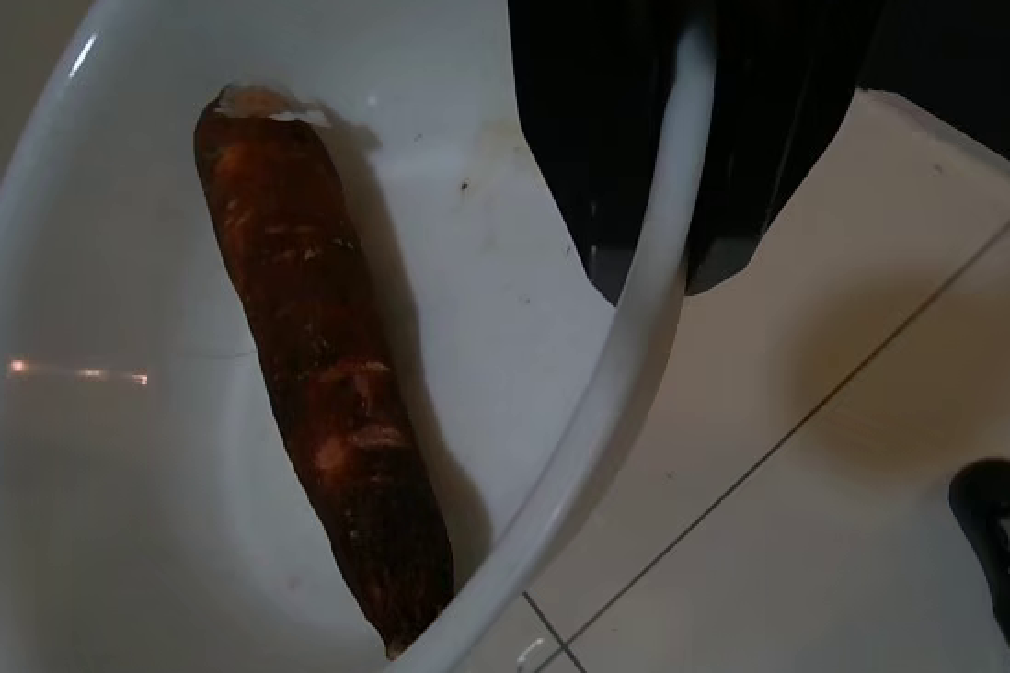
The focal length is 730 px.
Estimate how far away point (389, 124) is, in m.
0.16
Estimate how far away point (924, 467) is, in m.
0.61
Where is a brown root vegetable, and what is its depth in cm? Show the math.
Position in the image: (333, 418)
Edge pixels: (267, 386), (388, 347)
Size in the image = √((388 − 267)² + (386 − 347)²) = 127 px
Physical size ≈ 2.3 cm
Depth = focal length × physical size / size in the image = 730 × 2.3 / 127 = 13.2 cm
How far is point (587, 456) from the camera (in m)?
0.07
